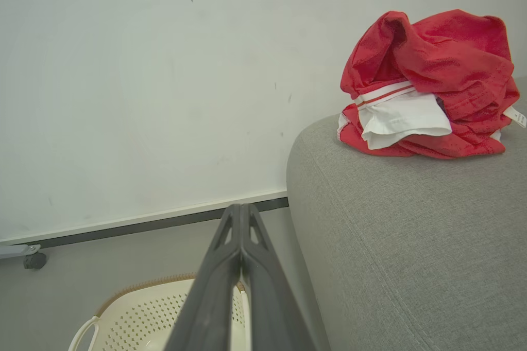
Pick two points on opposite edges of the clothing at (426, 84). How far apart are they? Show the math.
True size ≈ 19.9 cm
Endpoints: (340, 84), (515, 84)
Apparent size = 515 − 340 = 175 px
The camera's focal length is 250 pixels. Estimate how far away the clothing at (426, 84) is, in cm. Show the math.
Depth = focal length × true size ÷ apparent size = 250 × 19.9 ÷ 175 = 28.4 cm
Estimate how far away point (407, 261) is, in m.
0.230
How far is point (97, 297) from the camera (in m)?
0.694
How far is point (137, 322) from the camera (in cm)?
53.3
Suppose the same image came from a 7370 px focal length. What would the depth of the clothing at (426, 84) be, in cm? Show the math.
Depth = focal length × true size ÷ apparent size = 7370 × 19.9 ÷ 175 = 838.1 cm
